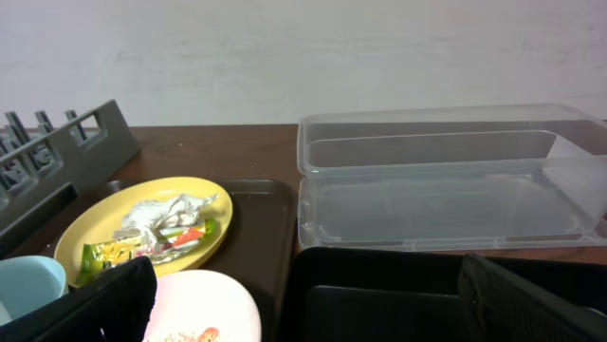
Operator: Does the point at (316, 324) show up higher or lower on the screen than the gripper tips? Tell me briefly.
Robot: In the frame, the point at (316, 324) appears lower than the gripper tips.
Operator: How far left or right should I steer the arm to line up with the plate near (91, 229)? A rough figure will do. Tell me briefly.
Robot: 248 millimeters left, more or less.
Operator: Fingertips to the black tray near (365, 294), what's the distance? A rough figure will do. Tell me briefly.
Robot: My estimate: 204 millimeters.
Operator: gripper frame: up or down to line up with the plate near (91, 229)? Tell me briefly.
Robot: It's down in the gripper's frame.
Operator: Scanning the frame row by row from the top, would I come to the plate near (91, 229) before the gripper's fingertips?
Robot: Yes.
